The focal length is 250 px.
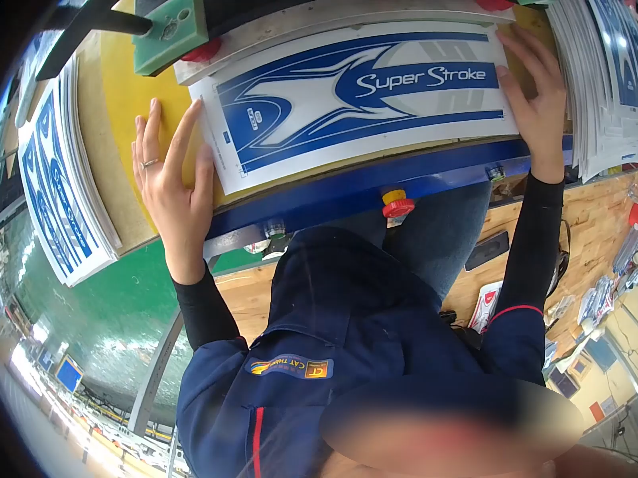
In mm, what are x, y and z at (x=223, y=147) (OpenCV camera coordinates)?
(-92, -85, 207)

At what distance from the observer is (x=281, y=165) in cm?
21.4

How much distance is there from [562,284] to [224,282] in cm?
130.6

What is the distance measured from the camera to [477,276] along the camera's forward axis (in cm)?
61.9

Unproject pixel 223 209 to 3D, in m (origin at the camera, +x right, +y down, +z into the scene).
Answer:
(-0.104, -0.032, 0.249)

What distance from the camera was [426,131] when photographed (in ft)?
0.637

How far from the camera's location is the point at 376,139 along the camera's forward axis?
7.94 inches

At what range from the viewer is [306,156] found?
0.691 feet

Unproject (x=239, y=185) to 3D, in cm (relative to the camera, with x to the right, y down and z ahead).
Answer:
(-7.6, -5.1, 22.2)

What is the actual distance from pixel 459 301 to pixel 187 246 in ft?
2.483

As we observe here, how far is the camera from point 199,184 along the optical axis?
20.4cm

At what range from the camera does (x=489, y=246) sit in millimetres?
549

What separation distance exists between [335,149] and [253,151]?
0.249 ft

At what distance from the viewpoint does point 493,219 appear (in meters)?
0.530

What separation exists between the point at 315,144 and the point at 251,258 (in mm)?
1383

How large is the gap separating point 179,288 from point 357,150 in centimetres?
25.4

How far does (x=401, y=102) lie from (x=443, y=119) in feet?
0.148

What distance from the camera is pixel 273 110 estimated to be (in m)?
0.192
